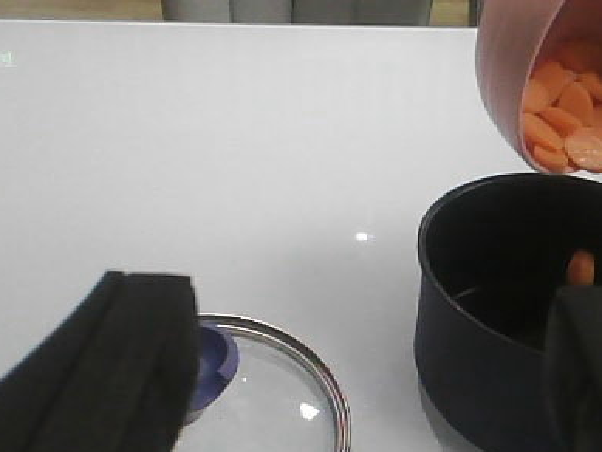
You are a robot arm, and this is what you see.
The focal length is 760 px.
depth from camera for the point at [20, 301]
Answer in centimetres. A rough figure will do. 50 cm
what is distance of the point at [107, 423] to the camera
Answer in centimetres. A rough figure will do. 8 cm
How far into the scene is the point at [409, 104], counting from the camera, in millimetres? 739 mm
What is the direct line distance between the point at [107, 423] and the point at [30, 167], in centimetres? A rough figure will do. 59 cm
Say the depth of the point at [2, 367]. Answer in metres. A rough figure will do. 0.46 m
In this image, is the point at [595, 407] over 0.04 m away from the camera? Yes
